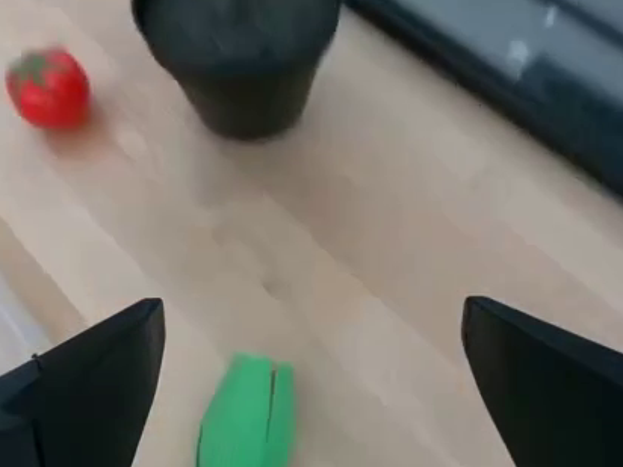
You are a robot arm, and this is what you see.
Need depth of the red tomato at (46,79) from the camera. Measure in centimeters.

31.8cm

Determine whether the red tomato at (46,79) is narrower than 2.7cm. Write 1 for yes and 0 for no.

0

